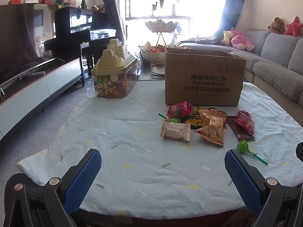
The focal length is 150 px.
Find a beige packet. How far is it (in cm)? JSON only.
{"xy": [175, 130], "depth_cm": 29.7}
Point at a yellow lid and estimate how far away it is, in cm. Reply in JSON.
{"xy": [112, 60], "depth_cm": 44.0}
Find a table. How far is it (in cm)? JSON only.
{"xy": [116, 136], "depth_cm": 31.0}
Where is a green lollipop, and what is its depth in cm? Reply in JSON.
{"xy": [242, 146], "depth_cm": 25.3}
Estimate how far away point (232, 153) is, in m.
0.095
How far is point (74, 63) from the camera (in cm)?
147.0
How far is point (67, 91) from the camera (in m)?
1.634
